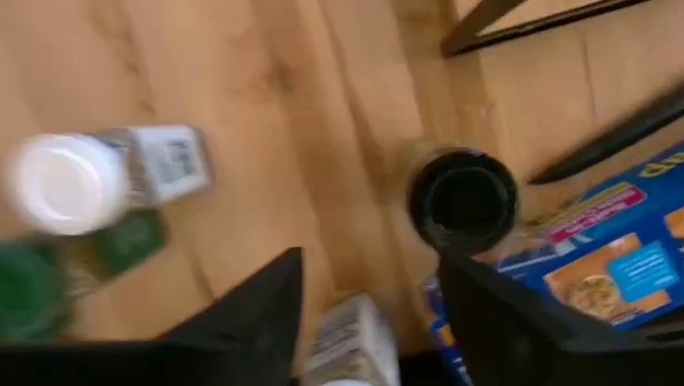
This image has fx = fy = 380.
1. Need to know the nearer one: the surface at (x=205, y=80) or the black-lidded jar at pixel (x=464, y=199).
The black-lidded jar at pixel (x=464, y=199).
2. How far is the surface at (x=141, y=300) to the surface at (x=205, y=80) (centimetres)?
17.8 centimetres.
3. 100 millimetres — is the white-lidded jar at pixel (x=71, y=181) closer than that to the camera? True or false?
False.
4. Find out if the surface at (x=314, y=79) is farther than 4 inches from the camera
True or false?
True.
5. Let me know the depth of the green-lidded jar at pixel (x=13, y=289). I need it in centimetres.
17.5 centimetres.
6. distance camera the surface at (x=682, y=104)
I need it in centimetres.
22.6 centimetres.
